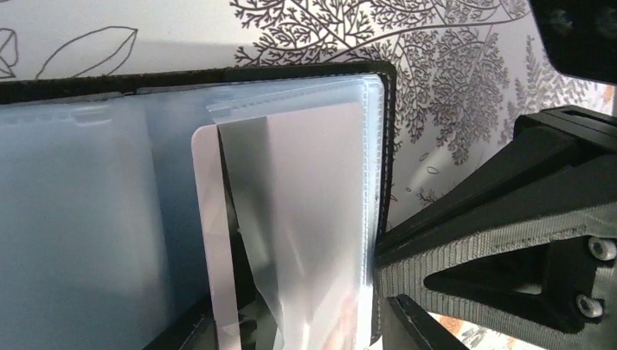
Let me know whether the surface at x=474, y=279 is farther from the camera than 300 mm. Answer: No.
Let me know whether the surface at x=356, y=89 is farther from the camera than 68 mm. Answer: Yes.
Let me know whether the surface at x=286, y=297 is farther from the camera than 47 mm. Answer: Yes.
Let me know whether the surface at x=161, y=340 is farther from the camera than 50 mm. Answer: Yes.
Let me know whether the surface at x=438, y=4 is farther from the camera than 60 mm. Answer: Yes.
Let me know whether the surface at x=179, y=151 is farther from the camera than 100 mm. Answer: No.
